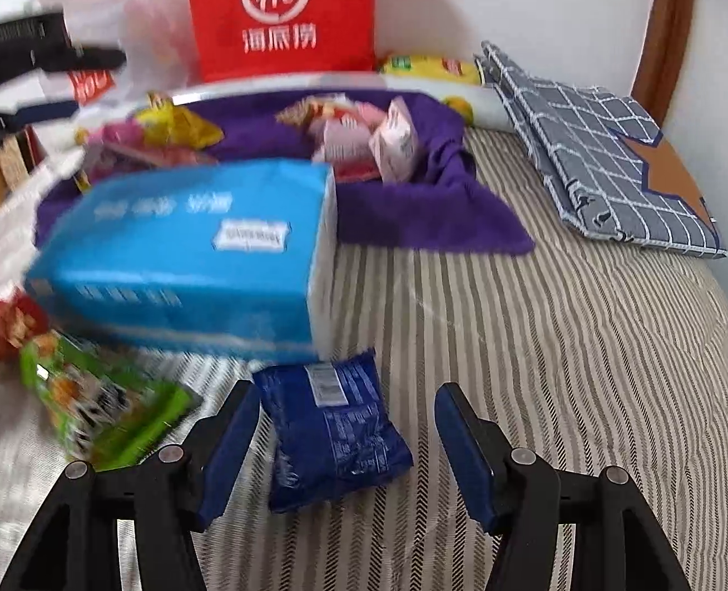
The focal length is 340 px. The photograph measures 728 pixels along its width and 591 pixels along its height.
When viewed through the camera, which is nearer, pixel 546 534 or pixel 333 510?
pixel 546 534

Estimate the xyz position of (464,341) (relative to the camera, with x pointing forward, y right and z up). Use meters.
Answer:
(0.161, 0.049, -0.022)

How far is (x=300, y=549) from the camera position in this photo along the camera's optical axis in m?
0.10

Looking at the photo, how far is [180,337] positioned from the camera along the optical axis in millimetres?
133

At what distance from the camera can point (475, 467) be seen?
7.4 cm

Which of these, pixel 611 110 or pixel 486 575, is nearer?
pixel 486 575

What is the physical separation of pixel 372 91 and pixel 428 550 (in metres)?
0.37

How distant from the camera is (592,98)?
33.3cm

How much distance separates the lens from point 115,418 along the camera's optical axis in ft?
0.34

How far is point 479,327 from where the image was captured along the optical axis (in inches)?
6.55

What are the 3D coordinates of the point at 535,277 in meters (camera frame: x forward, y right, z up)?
(0.192, 0.106, 0.011)

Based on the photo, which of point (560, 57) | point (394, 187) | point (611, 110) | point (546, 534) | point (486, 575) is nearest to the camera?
point (546, 534)

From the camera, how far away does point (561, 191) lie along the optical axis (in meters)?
0.24

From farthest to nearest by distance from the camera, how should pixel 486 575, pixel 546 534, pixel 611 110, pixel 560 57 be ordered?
pixel 560 57, pixel 611 110, pixel 486 575, pixel 546 534

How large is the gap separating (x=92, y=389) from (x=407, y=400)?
0.429 feet

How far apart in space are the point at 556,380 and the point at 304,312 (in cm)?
12.7

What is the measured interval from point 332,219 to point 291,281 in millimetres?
60

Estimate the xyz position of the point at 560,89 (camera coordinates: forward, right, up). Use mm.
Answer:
(327, 256, 263)

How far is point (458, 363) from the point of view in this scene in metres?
0.15

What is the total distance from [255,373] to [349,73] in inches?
13.46

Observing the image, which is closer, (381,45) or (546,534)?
(546,534)

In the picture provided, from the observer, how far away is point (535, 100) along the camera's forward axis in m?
0.26

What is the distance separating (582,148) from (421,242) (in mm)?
219
